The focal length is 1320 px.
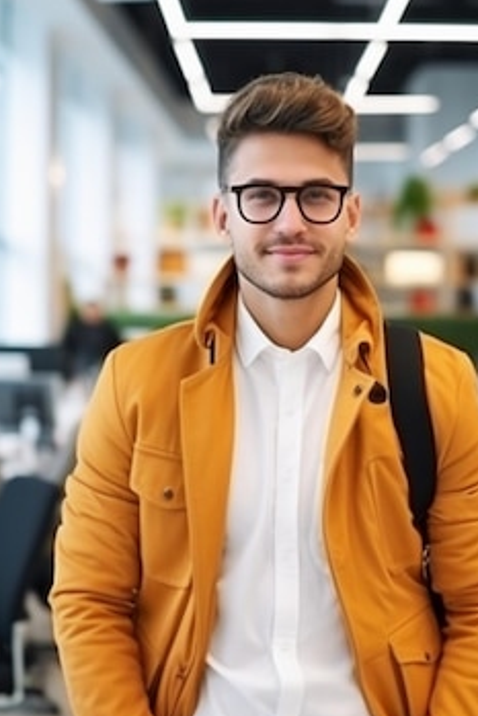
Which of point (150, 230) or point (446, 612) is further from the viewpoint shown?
point (150, 230)

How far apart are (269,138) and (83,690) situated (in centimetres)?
69

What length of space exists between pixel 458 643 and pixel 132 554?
0.42 metres

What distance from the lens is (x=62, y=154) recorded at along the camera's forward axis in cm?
1394

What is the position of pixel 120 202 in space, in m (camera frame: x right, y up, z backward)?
(-1.66, 2.19, -18.69)

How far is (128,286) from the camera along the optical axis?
53.5 ft

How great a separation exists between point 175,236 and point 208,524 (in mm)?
14528

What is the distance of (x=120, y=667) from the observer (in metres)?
1.60

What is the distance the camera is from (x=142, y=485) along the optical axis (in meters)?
1.57

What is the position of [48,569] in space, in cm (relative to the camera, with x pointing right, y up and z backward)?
(-69, -77, -485)

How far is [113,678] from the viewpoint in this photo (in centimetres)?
159

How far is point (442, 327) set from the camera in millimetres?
12665

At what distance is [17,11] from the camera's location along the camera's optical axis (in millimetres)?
10899

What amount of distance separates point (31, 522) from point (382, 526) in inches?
90.6

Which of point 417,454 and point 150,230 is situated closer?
point 417,454

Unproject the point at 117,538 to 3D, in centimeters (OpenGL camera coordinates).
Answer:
(-15, -22, -162)

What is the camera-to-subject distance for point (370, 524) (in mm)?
1554

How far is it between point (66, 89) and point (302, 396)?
44.1 feet

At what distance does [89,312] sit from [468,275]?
4.34 meters

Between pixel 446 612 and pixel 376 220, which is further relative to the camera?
pixel 376 220

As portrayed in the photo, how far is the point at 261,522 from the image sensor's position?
1.57 meters
